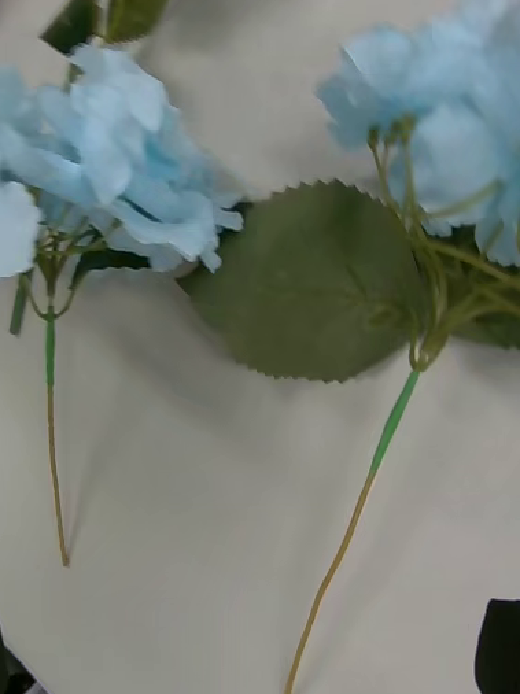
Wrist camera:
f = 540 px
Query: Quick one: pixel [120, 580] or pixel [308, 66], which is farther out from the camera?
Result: Pixel [120, 580] is further away.
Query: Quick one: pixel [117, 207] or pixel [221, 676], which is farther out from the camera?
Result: Pixel [221, 676] is further away.
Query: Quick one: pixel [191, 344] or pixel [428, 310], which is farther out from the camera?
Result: Pixel [191, 344] is further away.
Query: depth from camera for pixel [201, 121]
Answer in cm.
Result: Approximately 27.2 centimeters.
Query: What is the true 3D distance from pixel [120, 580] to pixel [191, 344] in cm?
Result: 15.3 centimeters
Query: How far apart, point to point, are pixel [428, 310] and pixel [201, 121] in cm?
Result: Approximately 14.8 centimeters.
